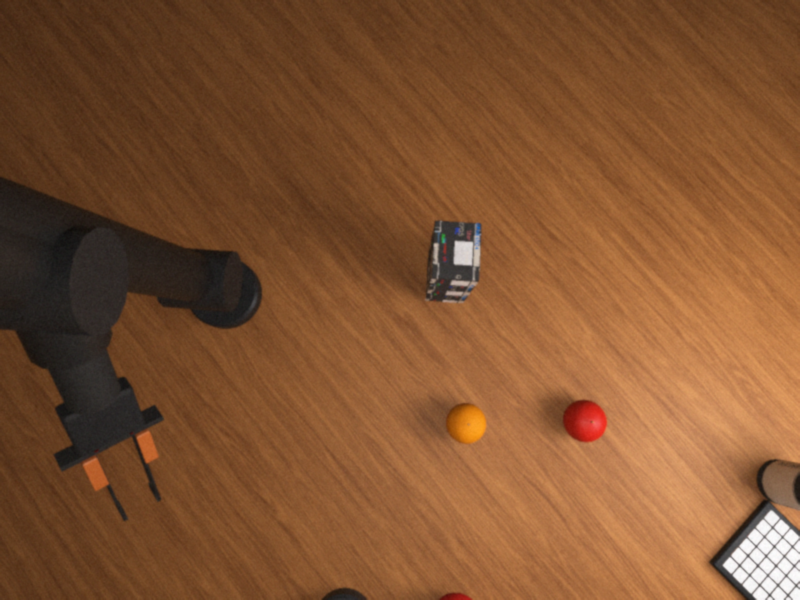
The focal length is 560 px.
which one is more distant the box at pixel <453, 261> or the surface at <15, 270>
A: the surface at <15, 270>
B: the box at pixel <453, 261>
B
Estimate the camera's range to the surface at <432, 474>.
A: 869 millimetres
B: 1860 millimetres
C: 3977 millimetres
A
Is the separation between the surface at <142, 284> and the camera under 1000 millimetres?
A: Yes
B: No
A
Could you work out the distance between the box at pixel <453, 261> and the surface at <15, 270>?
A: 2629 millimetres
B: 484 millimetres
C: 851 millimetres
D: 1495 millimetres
B
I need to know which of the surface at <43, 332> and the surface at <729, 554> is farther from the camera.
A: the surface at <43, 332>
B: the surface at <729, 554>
B
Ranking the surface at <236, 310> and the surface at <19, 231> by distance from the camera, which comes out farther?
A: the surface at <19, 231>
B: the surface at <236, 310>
B
